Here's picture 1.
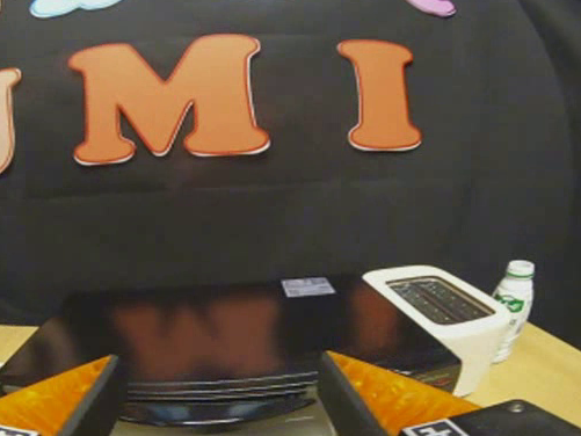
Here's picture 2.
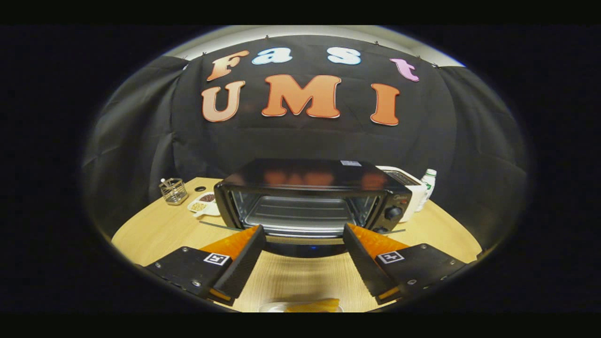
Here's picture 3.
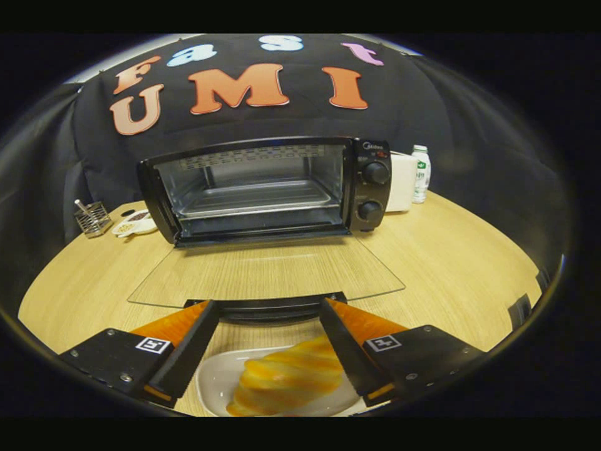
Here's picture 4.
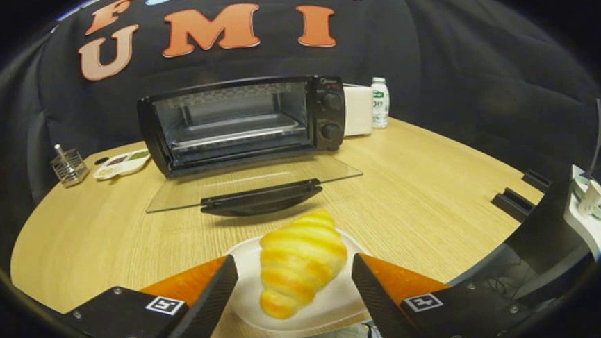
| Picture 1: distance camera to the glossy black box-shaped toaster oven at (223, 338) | 28.6 cm. |
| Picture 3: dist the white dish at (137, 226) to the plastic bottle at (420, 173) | 71.9 cm. |
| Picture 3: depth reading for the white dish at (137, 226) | 38.4 cm. |
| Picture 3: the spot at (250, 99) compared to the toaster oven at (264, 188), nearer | The toaster oven at (264, 188). |
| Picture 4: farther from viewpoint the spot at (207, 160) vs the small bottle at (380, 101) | The small bottle at (380, 101). |
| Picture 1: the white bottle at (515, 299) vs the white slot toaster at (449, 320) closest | The white slot toaster. |
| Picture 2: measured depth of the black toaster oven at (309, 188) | 23.0 cm. |
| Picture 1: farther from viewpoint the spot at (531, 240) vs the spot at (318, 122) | The spot at (531, 240). |
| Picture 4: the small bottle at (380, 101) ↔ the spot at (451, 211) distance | 42.1 cm. |
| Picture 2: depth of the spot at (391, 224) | 24.1 cm. |
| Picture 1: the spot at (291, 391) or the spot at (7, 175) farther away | The spot at (7, 175). |
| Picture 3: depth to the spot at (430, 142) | 76.1 cm. |
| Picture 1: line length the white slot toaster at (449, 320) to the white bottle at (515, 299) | 14.7 cm. |
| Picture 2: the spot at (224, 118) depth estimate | 74.7 cm. |
